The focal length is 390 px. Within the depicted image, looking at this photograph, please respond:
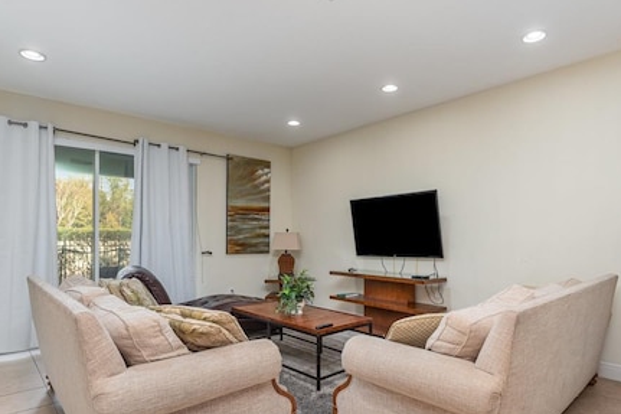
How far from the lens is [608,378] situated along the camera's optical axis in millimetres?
2795

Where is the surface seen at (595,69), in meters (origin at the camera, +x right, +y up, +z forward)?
(2.30, 1.09, 3.05)

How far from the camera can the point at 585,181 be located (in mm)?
3031

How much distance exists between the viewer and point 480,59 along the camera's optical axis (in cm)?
316

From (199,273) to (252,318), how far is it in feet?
6.59

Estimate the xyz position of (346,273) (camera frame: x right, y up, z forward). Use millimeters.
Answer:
(453, -819, 4633)

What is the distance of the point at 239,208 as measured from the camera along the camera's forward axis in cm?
558

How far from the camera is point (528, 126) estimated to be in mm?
3419

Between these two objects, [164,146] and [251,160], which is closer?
[164,146]

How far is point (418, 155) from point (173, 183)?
9.73 feet

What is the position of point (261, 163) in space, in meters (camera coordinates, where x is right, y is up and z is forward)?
(-0.70, 0.61, 5.88)

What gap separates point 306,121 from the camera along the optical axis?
4.89m

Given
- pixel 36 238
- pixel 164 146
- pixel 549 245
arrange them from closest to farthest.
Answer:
1. pixel 549 245
2. pixel 36 238
3. pixel 164 146

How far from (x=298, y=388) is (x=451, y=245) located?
216cm

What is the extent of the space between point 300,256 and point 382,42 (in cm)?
365

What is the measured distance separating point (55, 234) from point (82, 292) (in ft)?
6.71

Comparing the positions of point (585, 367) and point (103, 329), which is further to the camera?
point (585, 367)

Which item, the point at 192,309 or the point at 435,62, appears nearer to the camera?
the point at 192,309

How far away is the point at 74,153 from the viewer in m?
4.49

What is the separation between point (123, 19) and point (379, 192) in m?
3.04

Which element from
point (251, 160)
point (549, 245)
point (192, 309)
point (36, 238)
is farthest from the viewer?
point (251, 160)

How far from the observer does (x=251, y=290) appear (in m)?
5.62

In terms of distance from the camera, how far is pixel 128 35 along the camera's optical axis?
9.77 feet
